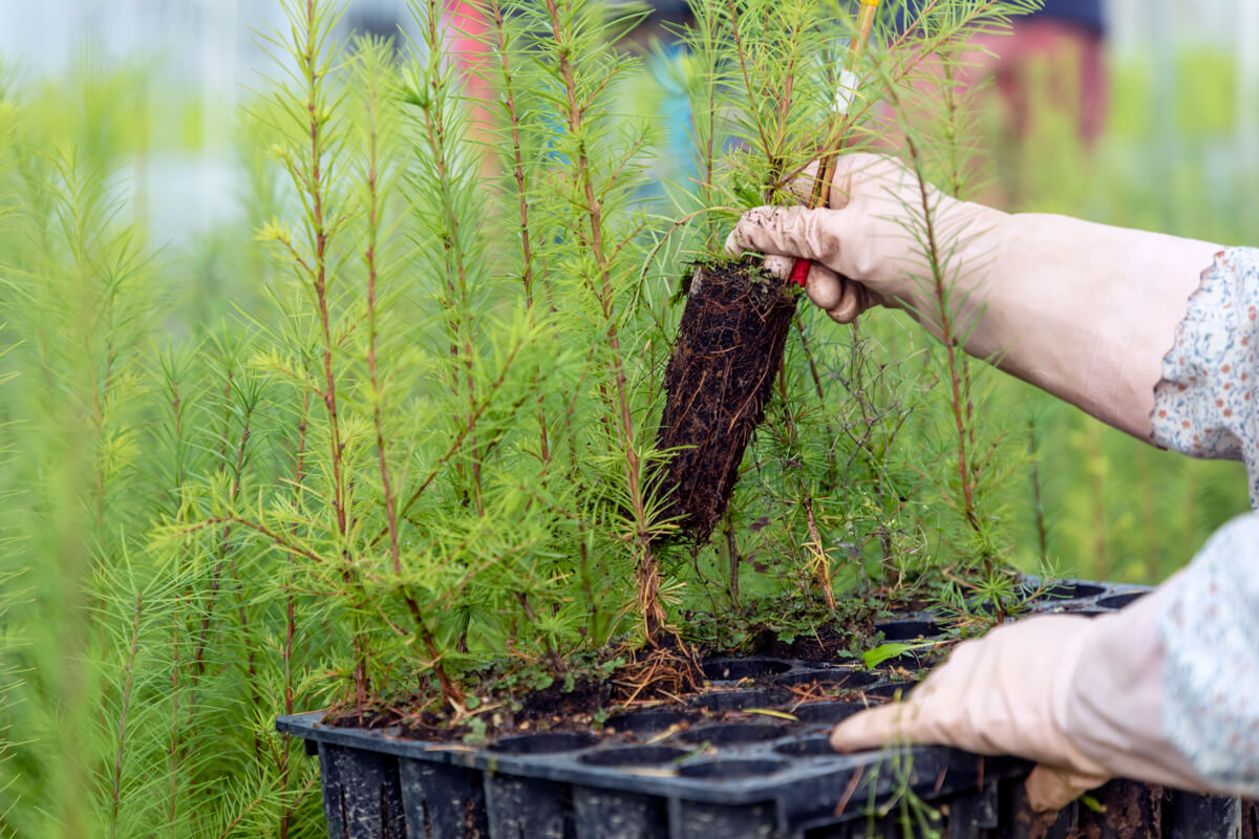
the exposed root at (720, 386)_width (cm) = 4
the exposed root at (720, 386) distance from lens (cm) = 56
true length of the exposed root at (720, 386) (cm) = 10
